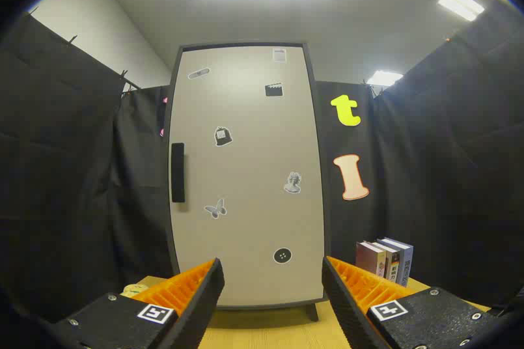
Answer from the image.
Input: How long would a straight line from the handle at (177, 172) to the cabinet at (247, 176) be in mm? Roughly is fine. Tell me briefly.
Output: I'd say 154 millimetres.
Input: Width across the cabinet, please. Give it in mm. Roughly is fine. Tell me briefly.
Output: Around 341 millimetres, I'd say.
